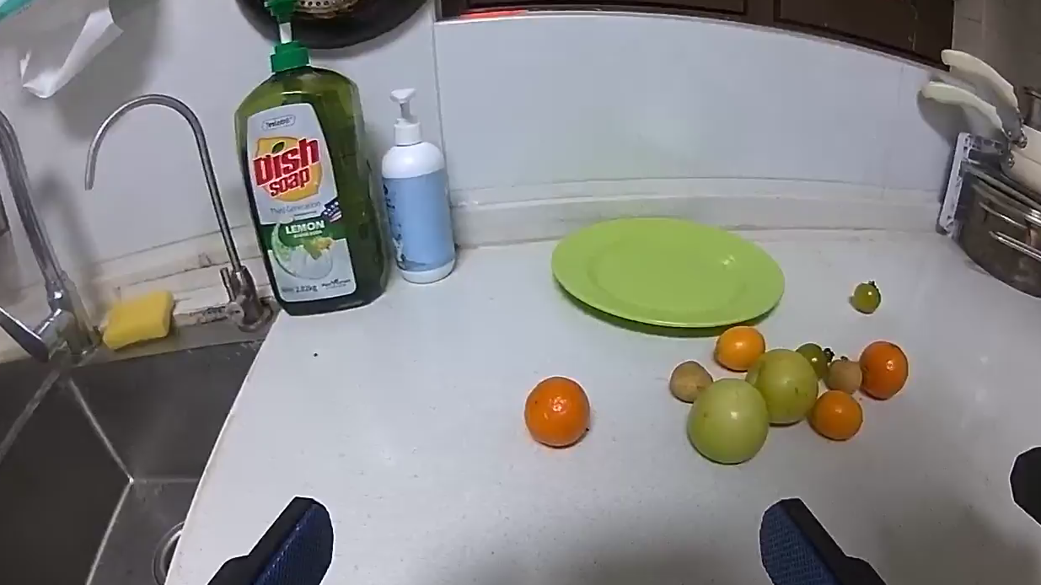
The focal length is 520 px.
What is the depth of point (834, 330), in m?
0.407
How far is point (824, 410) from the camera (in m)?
0.295
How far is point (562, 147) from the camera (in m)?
0.520
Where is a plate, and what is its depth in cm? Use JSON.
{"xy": [657, 271], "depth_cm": 48.3}
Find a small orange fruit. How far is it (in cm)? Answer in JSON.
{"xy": [559, 405], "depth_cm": 29.5}
